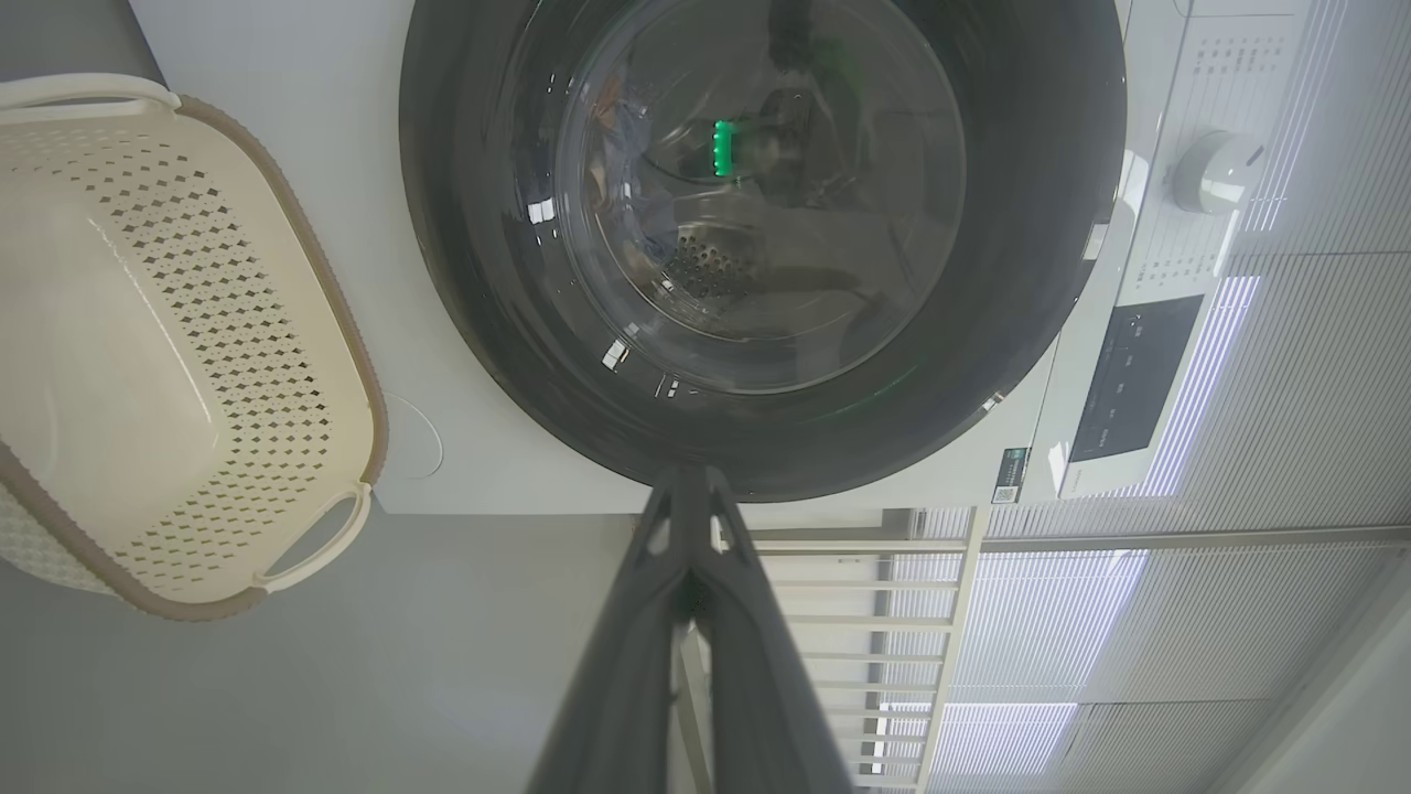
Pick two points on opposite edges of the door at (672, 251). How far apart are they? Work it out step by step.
Physical span ~ 45.7 cm
Opposite edges: (422, 251), (1081, 251)
Span in the image = 1081 - 422 = 659 px
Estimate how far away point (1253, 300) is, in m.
0.509
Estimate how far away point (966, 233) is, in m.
0.372
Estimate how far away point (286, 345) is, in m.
0.422
